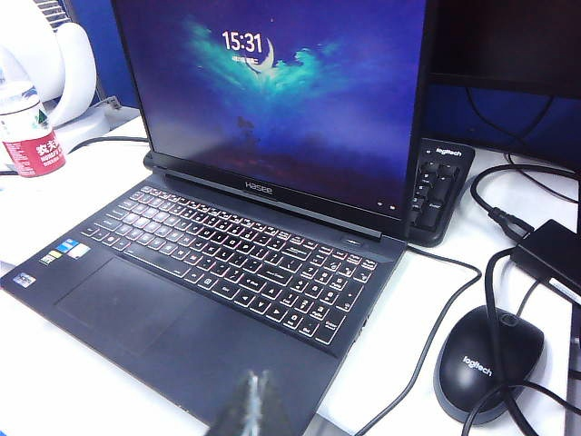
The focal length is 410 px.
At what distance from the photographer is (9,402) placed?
1.101 feet

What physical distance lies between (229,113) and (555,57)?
0.321 metres

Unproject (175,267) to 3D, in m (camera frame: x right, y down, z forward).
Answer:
(-0.123, 0.052, 0.424)

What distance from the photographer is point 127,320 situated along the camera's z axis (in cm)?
37.7

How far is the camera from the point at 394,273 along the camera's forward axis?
414 millimetres

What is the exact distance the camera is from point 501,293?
385 mm

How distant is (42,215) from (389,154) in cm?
45.0

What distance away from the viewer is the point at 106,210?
519mm

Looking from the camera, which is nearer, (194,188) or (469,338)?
(469,338)

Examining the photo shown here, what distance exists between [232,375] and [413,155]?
0.240 meters

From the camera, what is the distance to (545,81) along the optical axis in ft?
1.297

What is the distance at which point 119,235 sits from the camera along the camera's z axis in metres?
0.474

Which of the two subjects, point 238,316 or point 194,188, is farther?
point 194,188

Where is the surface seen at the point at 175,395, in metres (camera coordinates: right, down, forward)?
(-0.091, 0.136, 0.315)

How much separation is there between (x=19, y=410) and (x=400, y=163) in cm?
37.9

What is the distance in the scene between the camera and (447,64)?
1.414 feet
